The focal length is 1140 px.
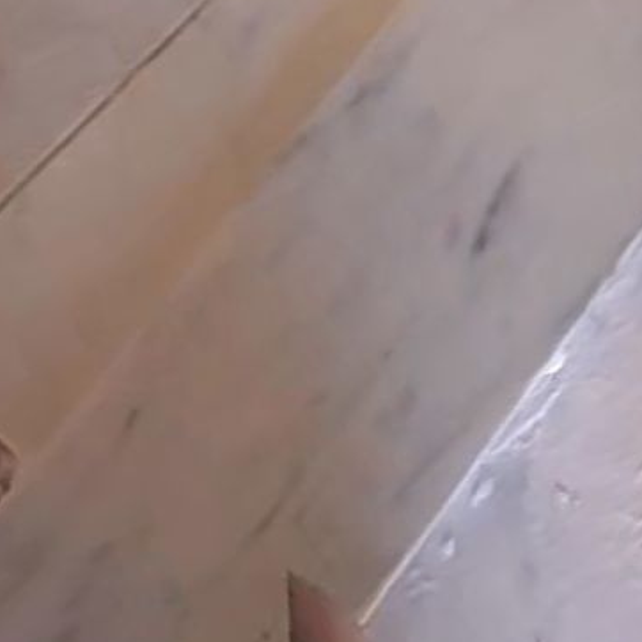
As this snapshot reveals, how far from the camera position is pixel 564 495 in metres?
0.331

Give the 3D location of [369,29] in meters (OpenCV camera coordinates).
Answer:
(0.015, -0.093, 0.359)

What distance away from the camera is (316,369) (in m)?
0.331

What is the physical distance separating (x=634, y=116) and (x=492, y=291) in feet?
0.228

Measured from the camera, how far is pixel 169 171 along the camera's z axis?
35.3 centimetres

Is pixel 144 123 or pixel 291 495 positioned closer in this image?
pixel 291 495

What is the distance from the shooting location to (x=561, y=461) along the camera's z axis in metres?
0.333

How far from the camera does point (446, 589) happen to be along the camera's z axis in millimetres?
326

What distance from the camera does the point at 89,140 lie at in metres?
0.362

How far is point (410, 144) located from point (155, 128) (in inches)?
3.24

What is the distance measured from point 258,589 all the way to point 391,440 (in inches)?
2.19

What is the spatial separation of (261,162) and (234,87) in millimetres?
30

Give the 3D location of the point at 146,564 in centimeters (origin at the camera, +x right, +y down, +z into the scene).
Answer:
(-4.8, 6.7, 31.7)

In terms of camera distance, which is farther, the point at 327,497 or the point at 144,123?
the point at 144,123

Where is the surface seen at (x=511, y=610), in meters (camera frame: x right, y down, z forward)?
(0.053, 0.081, 0.325)

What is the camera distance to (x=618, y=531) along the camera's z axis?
32.9 centimetres

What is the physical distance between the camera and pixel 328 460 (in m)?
0.325

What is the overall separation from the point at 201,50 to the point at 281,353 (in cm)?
10.8

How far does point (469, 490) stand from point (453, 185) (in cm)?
9.0

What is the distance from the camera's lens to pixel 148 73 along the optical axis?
367mm
